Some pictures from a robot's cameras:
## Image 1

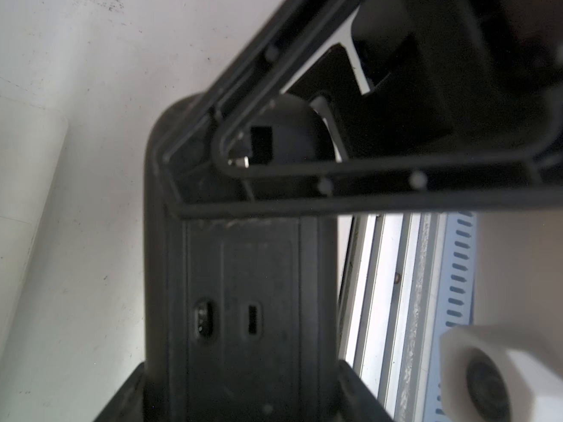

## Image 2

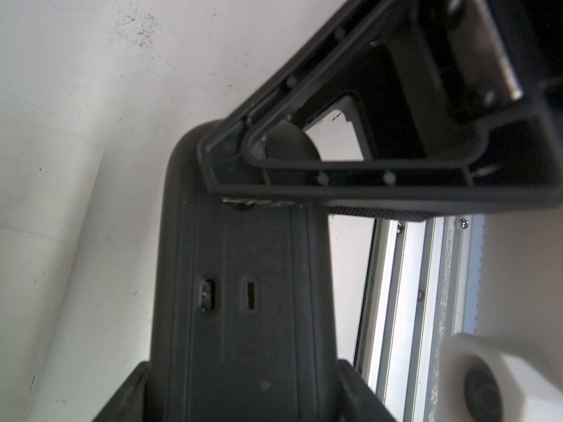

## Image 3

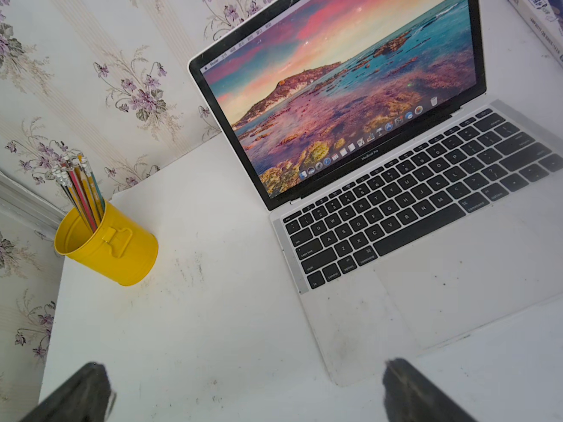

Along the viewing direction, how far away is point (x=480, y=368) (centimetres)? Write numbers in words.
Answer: twenty-six centimetres
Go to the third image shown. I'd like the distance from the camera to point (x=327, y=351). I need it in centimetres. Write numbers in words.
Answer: thirty centimetres
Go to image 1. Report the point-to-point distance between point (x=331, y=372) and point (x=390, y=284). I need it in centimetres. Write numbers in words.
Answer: twenty-four centimetres
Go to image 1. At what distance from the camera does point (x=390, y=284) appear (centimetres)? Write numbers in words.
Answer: twenty-nine centimetres
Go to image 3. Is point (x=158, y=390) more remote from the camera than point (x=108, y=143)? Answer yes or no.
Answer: no
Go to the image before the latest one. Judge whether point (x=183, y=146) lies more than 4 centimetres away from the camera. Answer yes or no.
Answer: yes
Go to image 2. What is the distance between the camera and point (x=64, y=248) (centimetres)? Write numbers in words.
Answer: twenty-two centimetres
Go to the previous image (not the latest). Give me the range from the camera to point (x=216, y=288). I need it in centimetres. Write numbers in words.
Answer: eight centimetres
